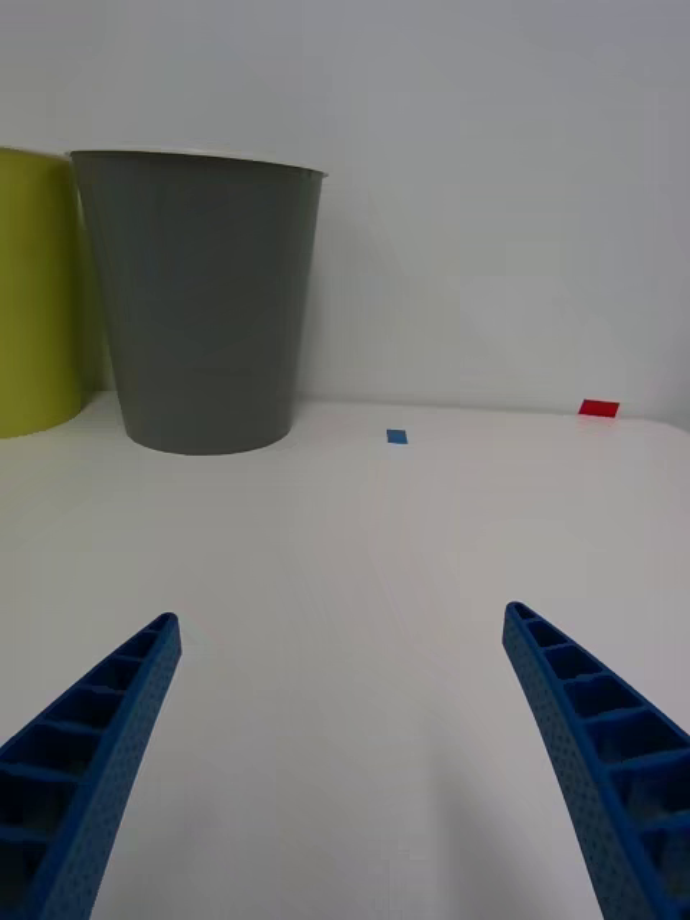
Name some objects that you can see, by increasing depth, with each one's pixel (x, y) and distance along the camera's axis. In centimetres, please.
1. gray bucket: [201, 260]; 40.9 cm
2. yellow-green bucket: [40, 344]; 48.6 cm
3. blue tape square: [394, 436]; 55.6 cm
4. red tape piece: [588, 407]; 65.9 cm

